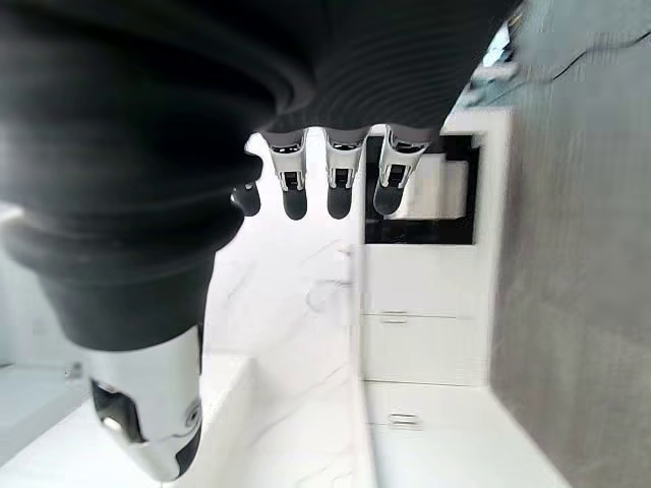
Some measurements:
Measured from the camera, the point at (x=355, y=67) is 7.1 cm away.
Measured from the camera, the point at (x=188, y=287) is 6.3 cm away.
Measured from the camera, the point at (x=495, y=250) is 160.4 cm away.
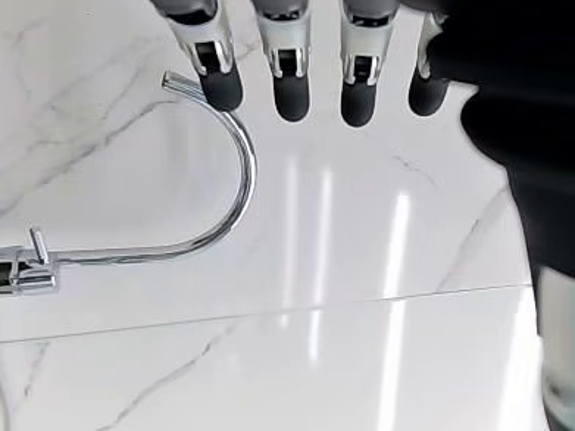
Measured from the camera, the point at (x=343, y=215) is 70.0 cm away.
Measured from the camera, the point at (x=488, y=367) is 86.3 cm away.
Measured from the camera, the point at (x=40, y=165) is 58.3 cm away.
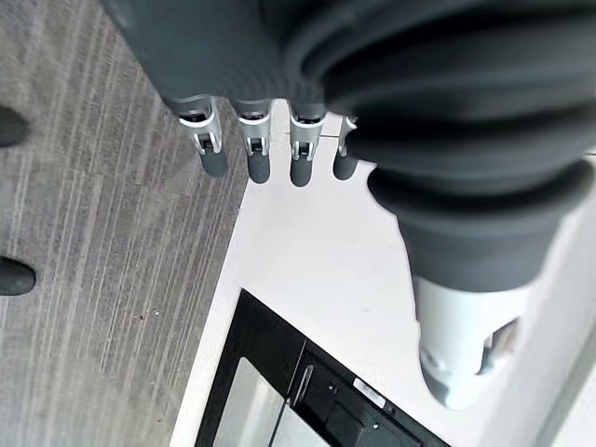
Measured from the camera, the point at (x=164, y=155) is 60.7 cm away.
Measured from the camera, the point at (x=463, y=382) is 6.9 cm away.
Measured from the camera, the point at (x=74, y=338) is 60.8 cm away.
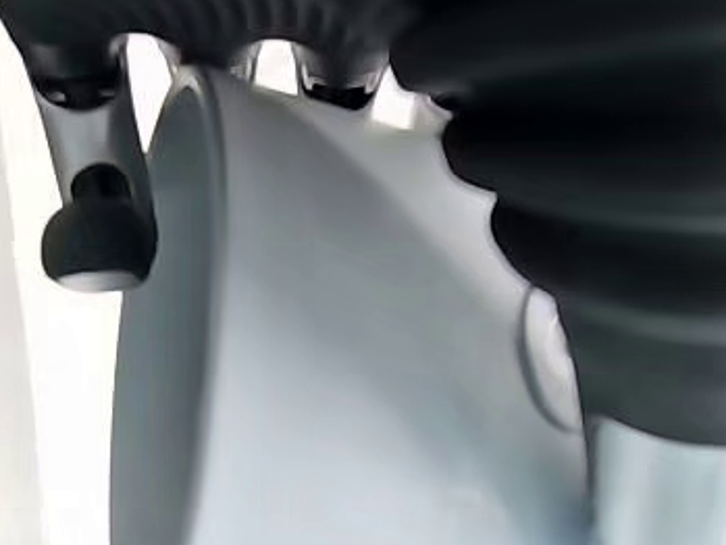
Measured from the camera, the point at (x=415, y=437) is 8.9 cm away.
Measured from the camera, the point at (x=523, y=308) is 9.9 cm away.
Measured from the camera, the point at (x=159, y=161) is 12.3 cm away.
